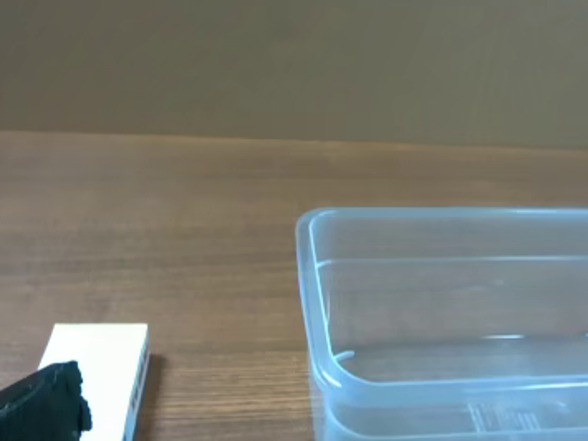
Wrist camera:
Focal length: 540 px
Q: From the camera, how far is point (159, 398)?
A: I'd estimate 31.1 centimetres.
Q: I need to know which of point (184, 244) and the plain brown backdrop at pixel (345, 17) is farther from the camera.
A: The farther one is the plain brown backdrop at pixel (345, 17).
Q: Camera-to-point (494, 388) range?
A: The camera is 19.6 centimetres from point (494, 388).
Q: Would you say point (499, 276) sits under 60 centimetres away from the camera?
A: yep
Q: Range to point (53, 295)?
A: Maybe 38.0 centimetres.
